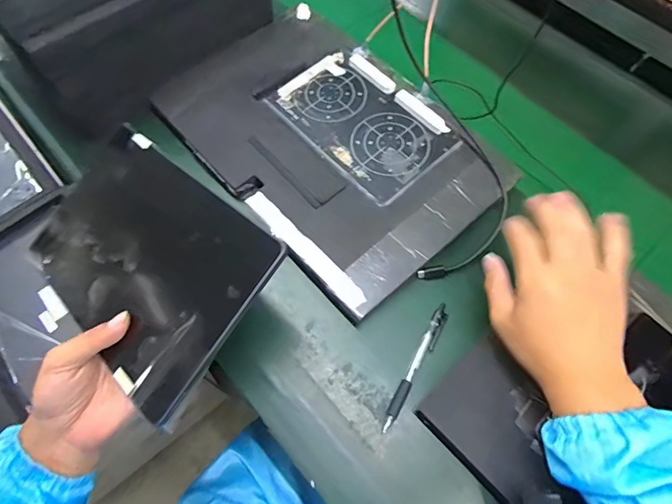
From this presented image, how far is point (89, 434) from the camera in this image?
0.336m

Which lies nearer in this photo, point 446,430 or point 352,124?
point 446,430

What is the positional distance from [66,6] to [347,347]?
1.411ft

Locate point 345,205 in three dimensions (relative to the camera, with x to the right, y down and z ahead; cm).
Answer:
(1.0, -5.2, 46.8)

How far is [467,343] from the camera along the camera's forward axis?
43.1 centimetres

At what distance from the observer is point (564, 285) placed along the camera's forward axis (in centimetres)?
34.6

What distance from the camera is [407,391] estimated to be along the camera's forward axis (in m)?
0.411

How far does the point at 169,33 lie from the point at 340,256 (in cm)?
32.3

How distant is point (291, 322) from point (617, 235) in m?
0.303

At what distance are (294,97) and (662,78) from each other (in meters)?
0.531

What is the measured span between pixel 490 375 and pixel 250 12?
0.508 metres

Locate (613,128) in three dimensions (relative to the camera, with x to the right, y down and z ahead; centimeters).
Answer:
(43.4, -19.3, 67.6)

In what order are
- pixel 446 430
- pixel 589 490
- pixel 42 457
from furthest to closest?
pixel 446 430
pixel 42 457
pixel 589 490

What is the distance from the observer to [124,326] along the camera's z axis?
0.336 metres

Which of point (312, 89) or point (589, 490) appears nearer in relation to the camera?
point (589, 490)

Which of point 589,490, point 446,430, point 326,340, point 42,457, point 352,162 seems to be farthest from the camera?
point 352,162

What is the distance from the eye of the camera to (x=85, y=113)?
0.473 meters

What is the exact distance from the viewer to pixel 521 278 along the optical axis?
0.365 meters

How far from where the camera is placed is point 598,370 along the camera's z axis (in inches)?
12.85

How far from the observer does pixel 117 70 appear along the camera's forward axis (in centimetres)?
46.6

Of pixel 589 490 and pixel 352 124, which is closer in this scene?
pixel 589 490

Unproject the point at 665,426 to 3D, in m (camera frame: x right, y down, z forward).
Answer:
(0.217, 0.115, 0.287)

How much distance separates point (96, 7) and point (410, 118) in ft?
1.148
